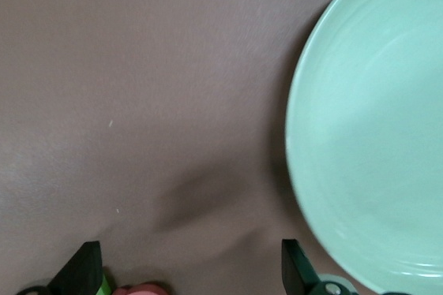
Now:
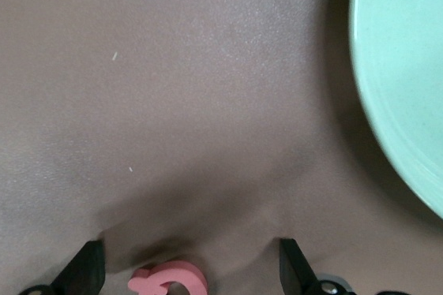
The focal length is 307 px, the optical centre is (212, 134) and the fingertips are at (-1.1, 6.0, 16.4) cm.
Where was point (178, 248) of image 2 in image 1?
[150, 273]
